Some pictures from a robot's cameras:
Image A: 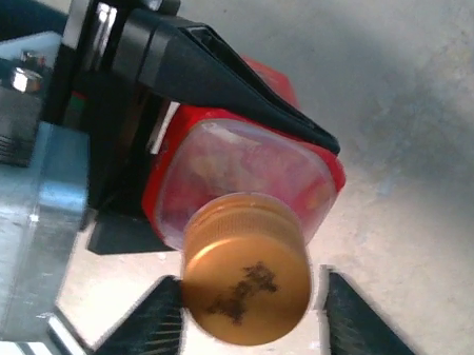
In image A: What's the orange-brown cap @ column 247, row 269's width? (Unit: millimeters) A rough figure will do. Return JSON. {"answer_mm": 28}
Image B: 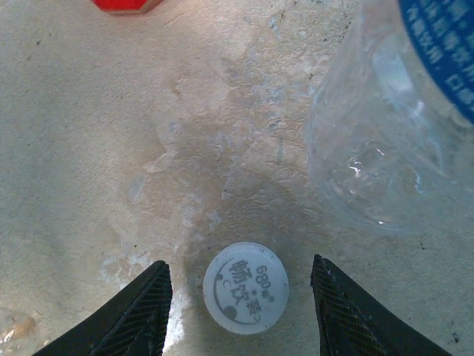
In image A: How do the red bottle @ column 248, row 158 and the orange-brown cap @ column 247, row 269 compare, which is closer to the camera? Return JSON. {"answer": "orange-brown cap"}
